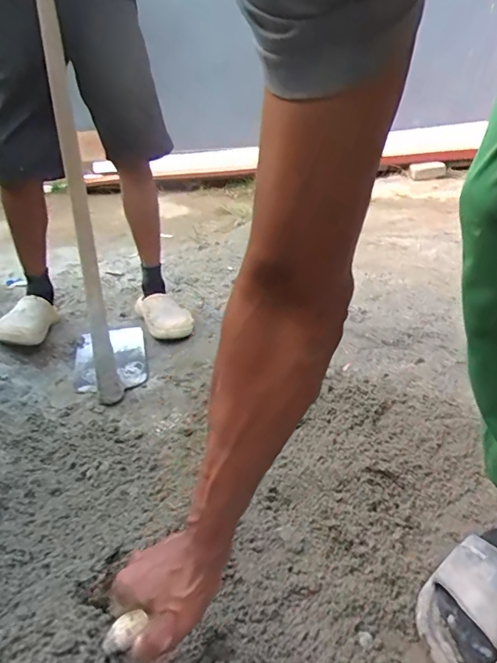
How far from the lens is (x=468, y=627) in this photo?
52.3 centimetres

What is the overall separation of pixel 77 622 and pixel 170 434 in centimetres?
46.2

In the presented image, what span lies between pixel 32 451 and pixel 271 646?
0.585 metres

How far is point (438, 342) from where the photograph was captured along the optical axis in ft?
3.799

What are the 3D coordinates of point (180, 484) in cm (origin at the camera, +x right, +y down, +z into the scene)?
(-11.2, 25.4, 76.8)

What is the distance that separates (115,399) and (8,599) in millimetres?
506

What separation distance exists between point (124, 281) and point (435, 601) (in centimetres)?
171.6

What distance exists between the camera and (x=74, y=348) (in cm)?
127.0

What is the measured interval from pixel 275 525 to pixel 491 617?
0.299 m

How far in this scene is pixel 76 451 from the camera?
2.986 ft

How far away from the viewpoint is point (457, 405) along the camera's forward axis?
922 millimetres

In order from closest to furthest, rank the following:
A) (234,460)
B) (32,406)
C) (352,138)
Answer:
(352,138) → (234,460) → (32,406)

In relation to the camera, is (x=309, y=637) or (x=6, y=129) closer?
(x=309, y=637)

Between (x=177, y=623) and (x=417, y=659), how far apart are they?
31.2 cm

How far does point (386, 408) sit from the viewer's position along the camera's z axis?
0.906 metres

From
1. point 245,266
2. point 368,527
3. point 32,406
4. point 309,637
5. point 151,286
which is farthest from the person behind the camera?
point 151,286

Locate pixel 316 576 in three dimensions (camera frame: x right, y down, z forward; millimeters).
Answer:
(94, 336, 629)

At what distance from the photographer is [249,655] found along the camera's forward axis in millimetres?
536

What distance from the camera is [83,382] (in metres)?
1.153

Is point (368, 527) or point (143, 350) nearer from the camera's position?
point (368, 527)

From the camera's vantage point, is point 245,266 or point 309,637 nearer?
point 245,266

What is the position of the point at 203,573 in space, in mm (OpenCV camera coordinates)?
(-42, 223, 427)

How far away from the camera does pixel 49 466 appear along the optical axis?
34.47 inches
